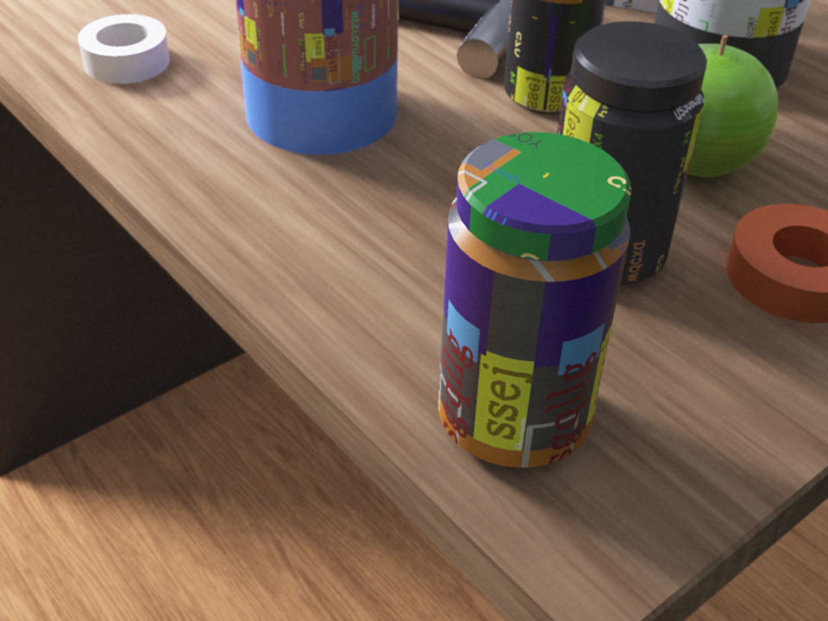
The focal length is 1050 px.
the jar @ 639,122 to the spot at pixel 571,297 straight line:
0.119 m
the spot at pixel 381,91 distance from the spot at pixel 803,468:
0.297 m
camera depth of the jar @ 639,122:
0.438 m
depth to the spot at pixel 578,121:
0.452 m
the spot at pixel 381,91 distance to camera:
0.576 m
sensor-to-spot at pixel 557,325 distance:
0.362 m
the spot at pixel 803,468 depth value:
0.423 m
